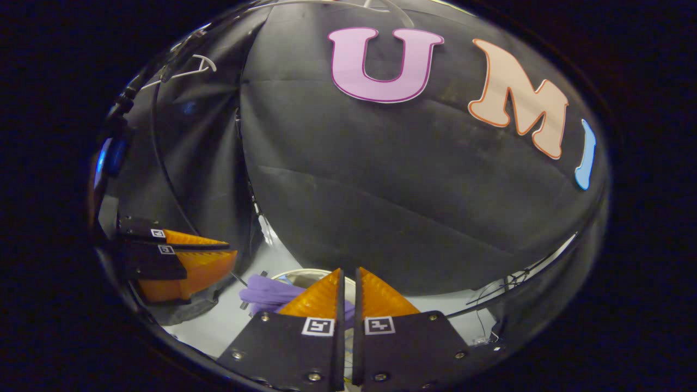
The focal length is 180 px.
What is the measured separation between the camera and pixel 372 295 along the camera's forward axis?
0.315 feet

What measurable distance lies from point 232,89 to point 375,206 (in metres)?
0.723

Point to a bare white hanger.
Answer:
[204, 64]

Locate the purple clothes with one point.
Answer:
[266,291]

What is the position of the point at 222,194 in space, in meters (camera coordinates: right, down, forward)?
(-0.541, -0.030, 0.596)

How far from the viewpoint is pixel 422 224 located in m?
0.525

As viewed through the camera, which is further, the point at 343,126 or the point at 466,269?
the point at 466,269

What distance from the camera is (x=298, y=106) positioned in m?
0.431

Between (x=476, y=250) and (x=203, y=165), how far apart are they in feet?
3.576

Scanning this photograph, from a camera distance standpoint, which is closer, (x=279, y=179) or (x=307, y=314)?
(x=307, y=314)

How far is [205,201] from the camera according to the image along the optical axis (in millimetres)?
516

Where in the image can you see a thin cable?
(161,164)

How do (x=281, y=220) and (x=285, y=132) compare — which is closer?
(x=285, y=132)

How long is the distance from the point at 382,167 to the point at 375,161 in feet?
0.092

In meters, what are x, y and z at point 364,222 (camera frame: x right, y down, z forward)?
(0.050, 0.089, 0.596)

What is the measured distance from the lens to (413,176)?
0.448 metres

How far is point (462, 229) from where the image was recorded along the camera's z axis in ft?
1.579

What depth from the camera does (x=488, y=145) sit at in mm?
311

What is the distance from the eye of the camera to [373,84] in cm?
33.8

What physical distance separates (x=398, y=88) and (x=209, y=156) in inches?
26.55
